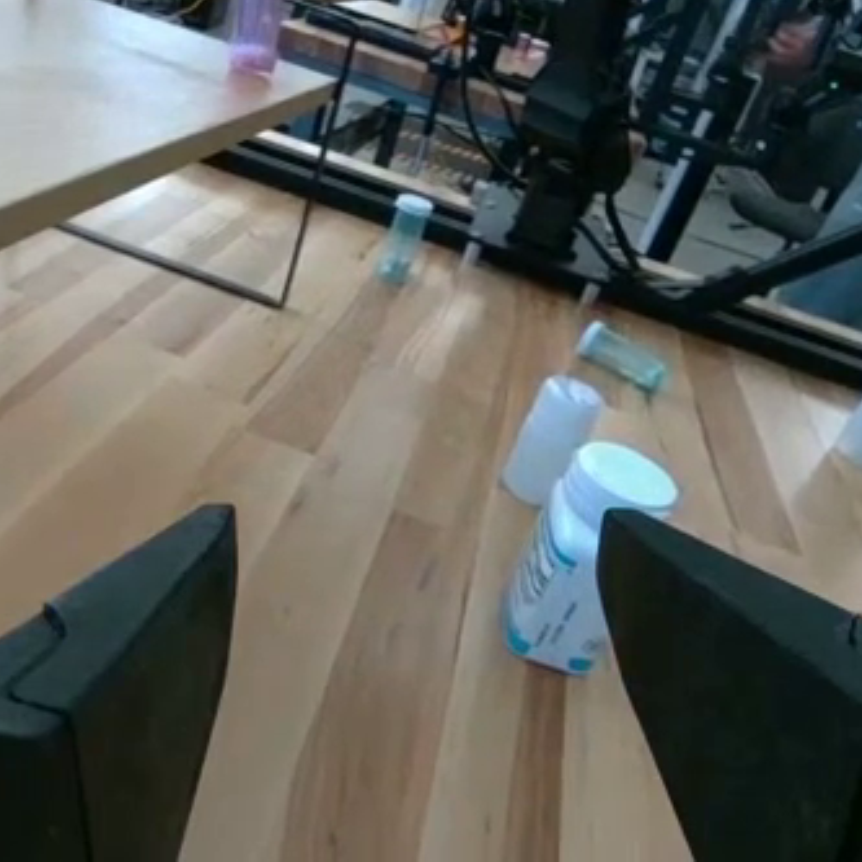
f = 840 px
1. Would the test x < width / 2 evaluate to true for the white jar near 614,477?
no
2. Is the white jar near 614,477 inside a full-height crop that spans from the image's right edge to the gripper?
yes
